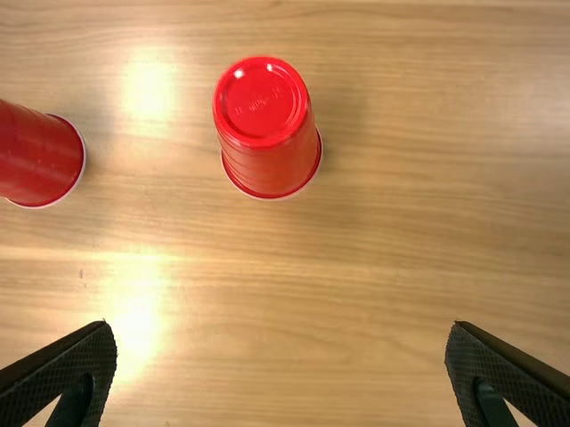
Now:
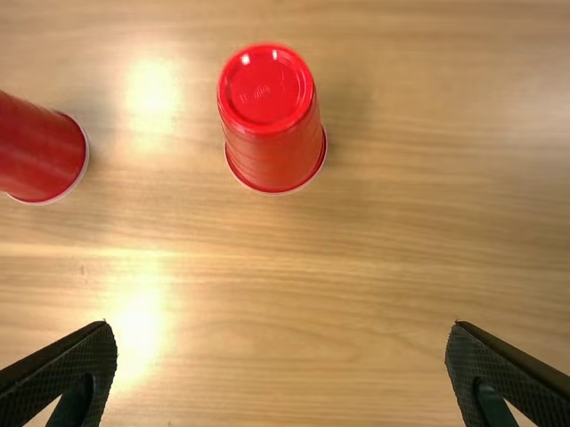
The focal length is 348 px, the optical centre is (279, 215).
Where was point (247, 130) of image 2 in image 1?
[242, 143]
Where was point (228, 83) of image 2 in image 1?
[223, 97]
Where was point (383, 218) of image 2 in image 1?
[377, 223]
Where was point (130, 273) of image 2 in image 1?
[128, 277]
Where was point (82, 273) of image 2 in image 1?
[81, 277]
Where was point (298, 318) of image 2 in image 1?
[293, 322]
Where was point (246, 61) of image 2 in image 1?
[240, 75]
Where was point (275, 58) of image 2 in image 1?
[270, 70]
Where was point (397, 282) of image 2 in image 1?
[390, 286]
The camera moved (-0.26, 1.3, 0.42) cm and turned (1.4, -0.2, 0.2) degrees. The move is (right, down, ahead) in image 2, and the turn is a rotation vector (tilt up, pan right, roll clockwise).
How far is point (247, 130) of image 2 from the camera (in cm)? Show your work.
Same point in image 1: (242, 143)
Lens distortion: small
With the camera's turn undone = (242, 143) rotated by (-1.4, 0.2, -0.2) degrees = (243, 152)
Disparity in y = 152 - 130 = 22 px
Pixels from centre = 152 - 215 = -63 px
Depth = (focal length * move down - pixels from centre * move ahead) / disparity = (348 * 1.3 - (-63) * 0.42) / 22 = (452.4 - (-26.46)) / 22 = 478.86 / 22 = 21.8 cm
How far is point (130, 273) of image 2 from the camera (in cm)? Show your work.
Same point in image 1: (128, 277)
Lens distortion: small
With the camera's turn undone = (128, 277) rotated by (-1.4, 0.2, -0.2) degrees = (129, 286)
Disparity in y = 286 - 273 = 13 px
Pixels from centre = 286 - 215 = 71 px
Depth = (focal length * move down - pixels from centre * move ahead) / disparity = (348 * 1.3 - 71 * 0.42) / 13 = (452.4 - 29.82) / 13 = 422.58 / 13 = 32.5 cm
